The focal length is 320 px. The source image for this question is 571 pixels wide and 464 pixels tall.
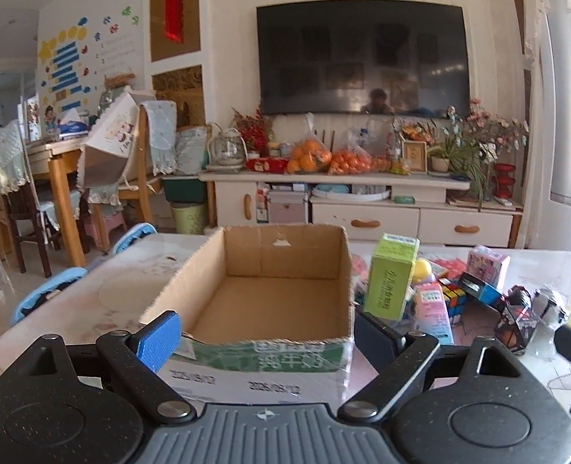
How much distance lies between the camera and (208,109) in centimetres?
184.8

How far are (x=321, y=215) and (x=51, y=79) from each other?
2.72 m

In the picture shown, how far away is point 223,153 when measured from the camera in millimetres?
1702

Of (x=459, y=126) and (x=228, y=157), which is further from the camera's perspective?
(x=228, y=157)

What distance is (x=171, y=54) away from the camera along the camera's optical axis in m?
1.79

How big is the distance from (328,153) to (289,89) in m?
0.46

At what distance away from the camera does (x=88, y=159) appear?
154.2 cm

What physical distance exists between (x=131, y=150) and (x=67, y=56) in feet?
5.03

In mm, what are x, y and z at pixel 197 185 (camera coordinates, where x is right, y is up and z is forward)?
(-493, 264, 1758)

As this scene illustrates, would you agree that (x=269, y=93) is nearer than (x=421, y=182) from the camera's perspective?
No

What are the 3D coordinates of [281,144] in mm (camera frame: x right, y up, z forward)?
(-17, 472, 1686)

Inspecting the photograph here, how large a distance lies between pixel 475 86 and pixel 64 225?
7.994 feet

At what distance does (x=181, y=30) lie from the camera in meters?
1.72

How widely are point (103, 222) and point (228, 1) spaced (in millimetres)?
1614

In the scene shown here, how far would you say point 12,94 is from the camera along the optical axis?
2.25m

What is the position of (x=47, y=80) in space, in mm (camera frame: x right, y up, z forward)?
(-2192, 1447, 2144)

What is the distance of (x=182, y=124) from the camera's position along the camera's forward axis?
1.93 meters

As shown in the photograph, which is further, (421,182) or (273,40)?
(273,40)

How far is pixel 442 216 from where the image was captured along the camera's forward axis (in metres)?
1.37

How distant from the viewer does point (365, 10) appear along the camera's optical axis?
138.3 cm

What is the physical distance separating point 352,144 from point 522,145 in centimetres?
88.6
